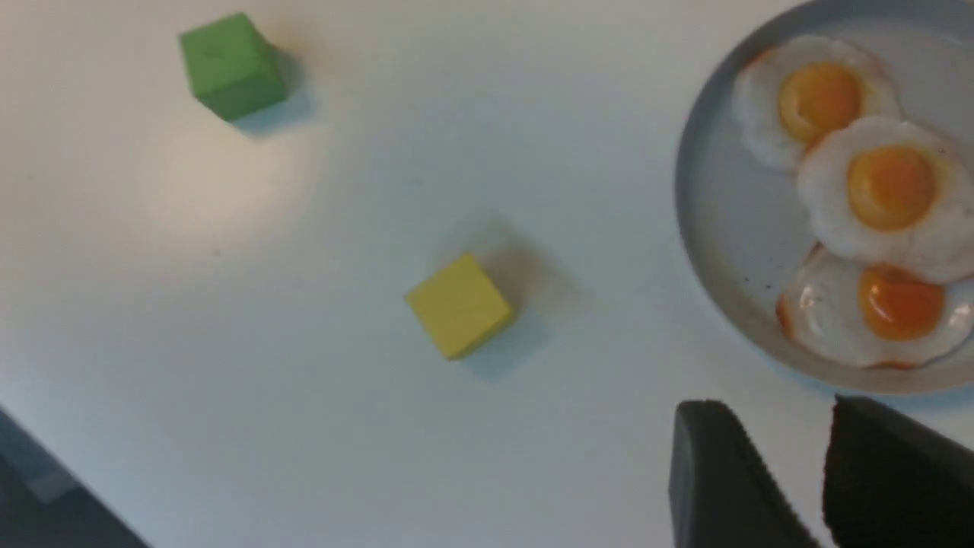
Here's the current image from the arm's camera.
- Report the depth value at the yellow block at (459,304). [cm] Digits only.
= 30.1
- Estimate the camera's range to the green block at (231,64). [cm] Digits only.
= 32.6
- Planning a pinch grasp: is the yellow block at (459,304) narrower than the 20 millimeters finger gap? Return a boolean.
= false
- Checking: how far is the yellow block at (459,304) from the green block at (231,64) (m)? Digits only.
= 0.158
